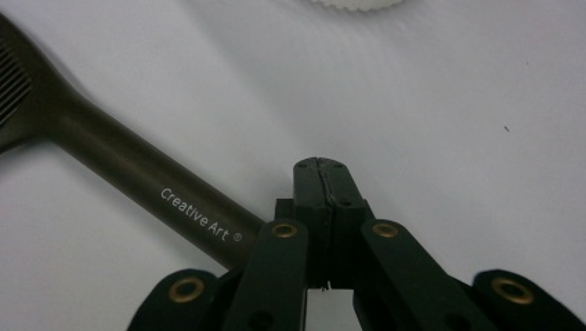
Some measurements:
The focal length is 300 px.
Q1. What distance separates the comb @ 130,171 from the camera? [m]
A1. 0.095 m

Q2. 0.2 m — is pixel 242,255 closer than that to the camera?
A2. yes

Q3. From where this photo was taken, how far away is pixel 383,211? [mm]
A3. 122 mm

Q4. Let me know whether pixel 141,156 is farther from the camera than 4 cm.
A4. yes

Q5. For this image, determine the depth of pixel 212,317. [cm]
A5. 5.0 cm

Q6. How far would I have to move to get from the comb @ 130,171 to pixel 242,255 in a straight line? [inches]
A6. 1.9 in

